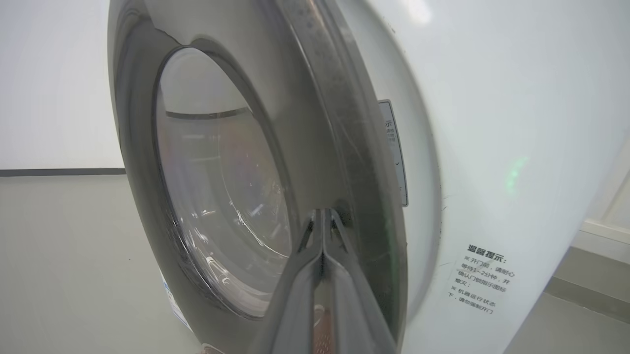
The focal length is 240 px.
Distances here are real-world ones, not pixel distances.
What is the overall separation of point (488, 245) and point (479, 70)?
0.325 feet

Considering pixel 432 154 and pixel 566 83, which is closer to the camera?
pixel 566 83

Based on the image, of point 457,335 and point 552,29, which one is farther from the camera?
point 457,335

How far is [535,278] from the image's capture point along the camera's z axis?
127 mm

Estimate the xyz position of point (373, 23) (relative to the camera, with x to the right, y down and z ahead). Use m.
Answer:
(0.037, -0.095, 0.148)

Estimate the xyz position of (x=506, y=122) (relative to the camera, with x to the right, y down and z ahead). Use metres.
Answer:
(0.101, -0.028, 0.122)

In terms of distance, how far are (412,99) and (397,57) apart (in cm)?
2.7

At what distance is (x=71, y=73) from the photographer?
1064 mm

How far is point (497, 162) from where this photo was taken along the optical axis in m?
0.129

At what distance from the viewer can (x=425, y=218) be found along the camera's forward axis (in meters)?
0.175

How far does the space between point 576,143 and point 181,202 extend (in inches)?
16.00

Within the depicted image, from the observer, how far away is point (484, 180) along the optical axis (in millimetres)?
135

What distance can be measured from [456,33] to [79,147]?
1.680m

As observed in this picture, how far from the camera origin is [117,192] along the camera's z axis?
122.0cm

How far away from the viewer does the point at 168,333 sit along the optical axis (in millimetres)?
585

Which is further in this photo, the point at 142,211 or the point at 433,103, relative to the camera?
the point at 142,211

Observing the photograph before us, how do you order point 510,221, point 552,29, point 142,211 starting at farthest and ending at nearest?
point 142,211, point 510,221, point 552,29

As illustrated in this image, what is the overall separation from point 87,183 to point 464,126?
1.778 metres

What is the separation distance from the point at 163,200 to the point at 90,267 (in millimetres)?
710

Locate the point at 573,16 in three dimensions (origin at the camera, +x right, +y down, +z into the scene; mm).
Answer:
(114, -70, 97)

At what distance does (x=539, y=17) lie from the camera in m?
0.104

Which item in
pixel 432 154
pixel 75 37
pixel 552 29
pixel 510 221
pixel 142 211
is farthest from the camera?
pixel 75 37

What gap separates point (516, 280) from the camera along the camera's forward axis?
0.436 ft
